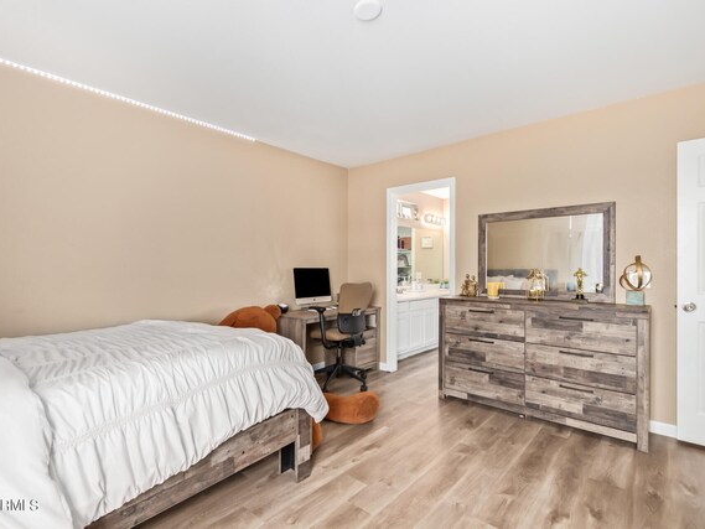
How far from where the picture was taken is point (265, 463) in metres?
2.29

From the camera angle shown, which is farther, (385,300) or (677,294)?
(385,300)

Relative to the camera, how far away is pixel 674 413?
270 centimetres

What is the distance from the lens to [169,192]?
310cm

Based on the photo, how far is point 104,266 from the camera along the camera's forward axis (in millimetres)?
2716

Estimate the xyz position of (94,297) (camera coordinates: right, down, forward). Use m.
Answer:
(-1.90, 0.25, 2.66)

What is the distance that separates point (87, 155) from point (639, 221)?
420cm

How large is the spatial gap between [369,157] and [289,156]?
965mm

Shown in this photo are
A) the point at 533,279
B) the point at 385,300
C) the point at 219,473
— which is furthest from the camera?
the point at 385,300

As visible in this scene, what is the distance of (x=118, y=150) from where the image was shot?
2797mm

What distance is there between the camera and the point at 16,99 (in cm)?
235

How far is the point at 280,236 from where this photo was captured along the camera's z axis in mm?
4052

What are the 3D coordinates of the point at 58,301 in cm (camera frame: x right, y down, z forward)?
(-203, 26, 251)

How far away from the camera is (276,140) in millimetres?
3777

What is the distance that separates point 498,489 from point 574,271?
1944 mm

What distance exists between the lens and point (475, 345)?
3.26 m

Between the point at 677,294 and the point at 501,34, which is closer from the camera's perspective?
the point at 501,34

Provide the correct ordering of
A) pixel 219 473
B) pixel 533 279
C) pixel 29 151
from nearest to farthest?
pixel 219 473, pixel 29 151, pixel 533 279

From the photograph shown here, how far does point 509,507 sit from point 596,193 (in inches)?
97.5

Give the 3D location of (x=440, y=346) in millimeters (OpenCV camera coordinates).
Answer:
(837, 780, 3480)

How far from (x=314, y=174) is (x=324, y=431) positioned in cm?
292

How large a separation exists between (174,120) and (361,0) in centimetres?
209

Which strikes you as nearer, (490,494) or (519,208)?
(490,494)
